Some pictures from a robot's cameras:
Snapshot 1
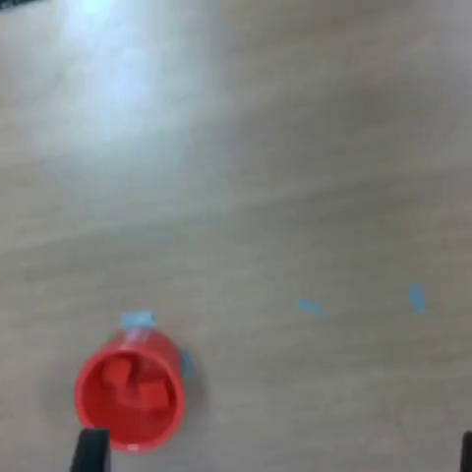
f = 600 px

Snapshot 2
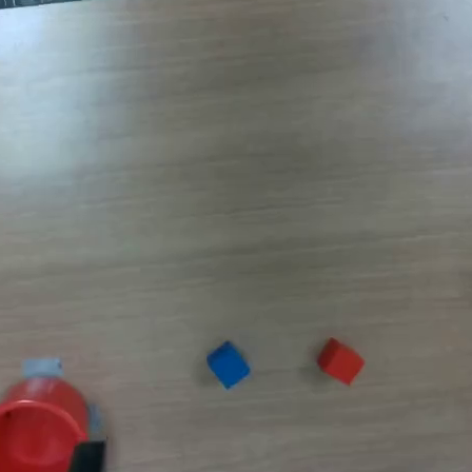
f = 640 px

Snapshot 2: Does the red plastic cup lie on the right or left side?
left
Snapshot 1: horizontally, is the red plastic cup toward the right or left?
left
